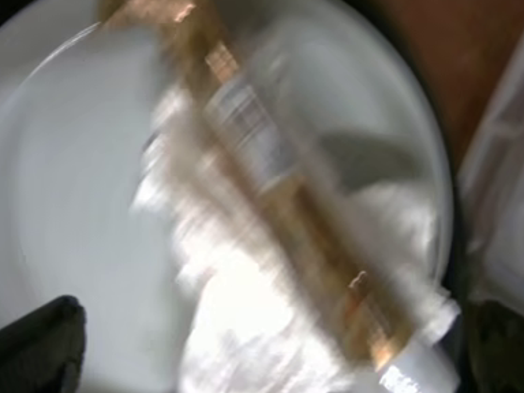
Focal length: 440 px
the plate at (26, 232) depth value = 17cm
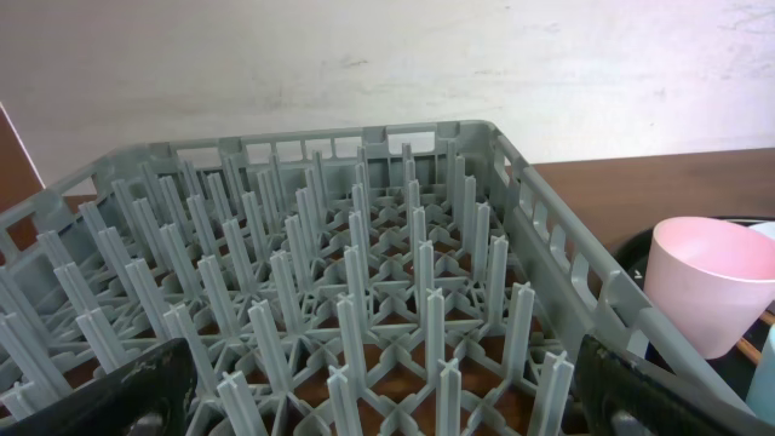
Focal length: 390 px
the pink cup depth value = 29cm
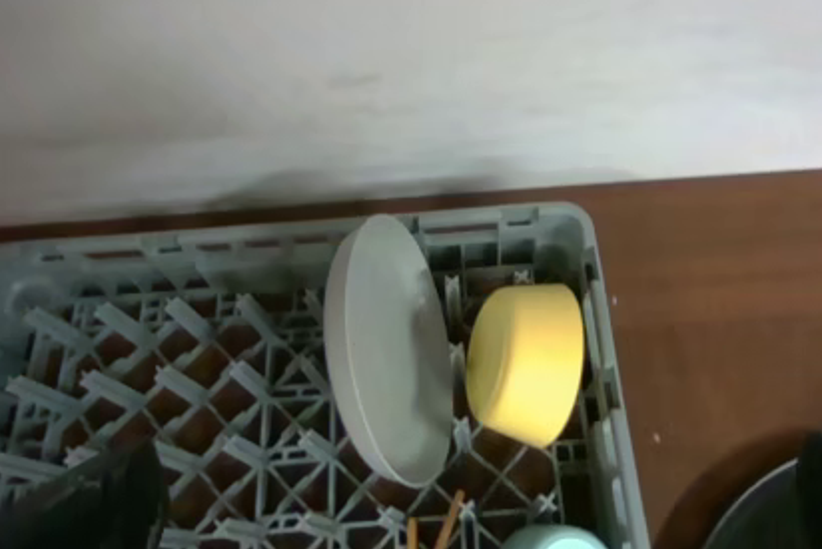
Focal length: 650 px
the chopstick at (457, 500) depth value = 48cm
